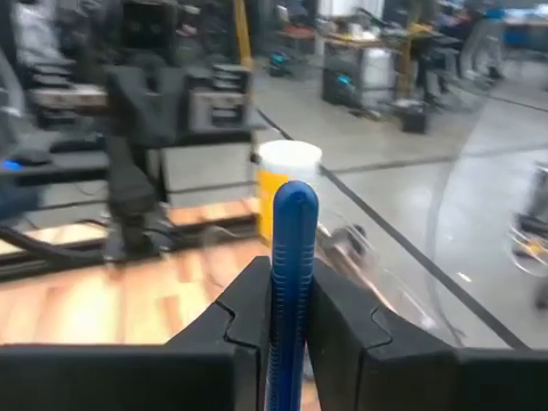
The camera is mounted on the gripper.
Compute the norm of the vector from the thin blue razor at (293,223) to the spot at (473,258).
7.9 feet
distance from camera to the thin blue razor at (293,223)?
0.3 feet
Given 10 feet, is the spot at (534,33) nearer the camera than that? Write 1 for yes and 0 for no.
0
Is it the spot at (243,209) or the spot at (243,163) that's closer to the camera?
the spot at (243,209)
Measured from the camera, is the spot at (280,364) farther than the spot at (473,258)? Write 1 for yes and 0 for no.
0
What is the depth value of the spot at (364,344)?
0.2 feet
